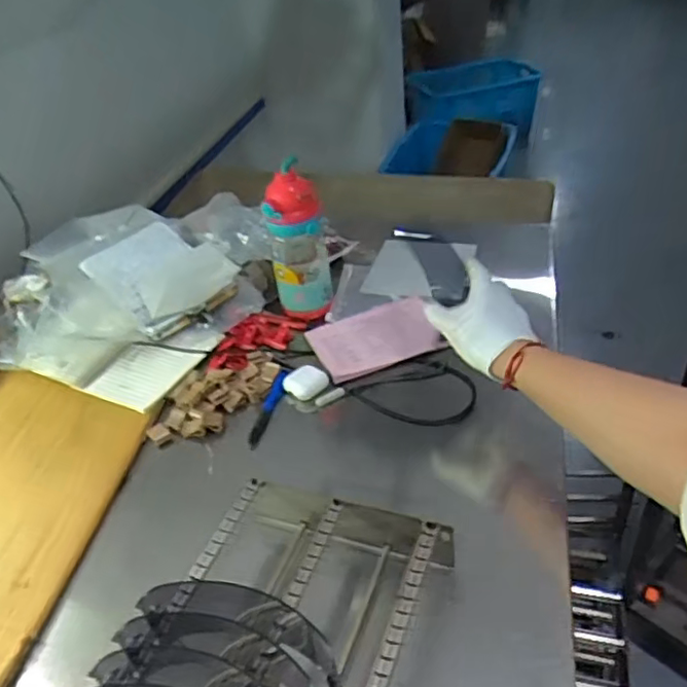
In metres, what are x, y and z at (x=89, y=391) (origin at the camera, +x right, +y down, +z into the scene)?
(-0.320, 0.060, 0.805)

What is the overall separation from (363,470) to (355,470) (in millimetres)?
22

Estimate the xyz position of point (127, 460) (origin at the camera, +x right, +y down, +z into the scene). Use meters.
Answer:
(-0.244, 0.132, 0.719)

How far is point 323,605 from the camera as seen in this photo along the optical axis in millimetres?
589

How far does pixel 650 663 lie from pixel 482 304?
983 mm

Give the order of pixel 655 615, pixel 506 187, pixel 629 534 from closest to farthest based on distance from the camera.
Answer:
1. pixel 655 615
2. pixel 629 534
3. pixel 506 187

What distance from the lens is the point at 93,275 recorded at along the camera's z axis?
93.5 cm

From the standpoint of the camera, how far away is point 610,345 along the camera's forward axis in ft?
7.206

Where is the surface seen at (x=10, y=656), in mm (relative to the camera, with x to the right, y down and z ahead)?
(-281, 264, 538)

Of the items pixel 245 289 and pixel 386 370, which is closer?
pixel 386 370

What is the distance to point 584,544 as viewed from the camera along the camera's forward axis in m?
1.359

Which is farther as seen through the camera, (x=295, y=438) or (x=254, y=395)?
(x=295, y=438)

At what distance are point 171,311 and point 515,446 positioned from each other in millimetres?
480

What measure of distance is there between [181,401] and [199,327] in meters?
0.134

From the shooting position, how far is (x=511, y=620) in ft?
1.769

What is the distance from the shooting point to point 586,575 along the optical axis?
52.54 inches

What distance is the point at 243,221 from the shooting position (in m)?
0.934

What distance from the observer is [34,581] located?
23.65 inches

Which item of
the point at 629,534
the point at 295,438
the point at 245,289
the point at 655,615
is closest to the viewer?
the point at 245,289

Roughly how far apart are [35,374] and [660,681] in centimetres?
123.7

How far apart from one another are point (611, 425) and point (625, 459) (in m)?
0.030

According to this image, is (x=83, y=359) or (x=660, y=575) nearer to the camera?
(x=83, y=359)

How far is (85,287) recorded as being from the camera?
2.962 ft
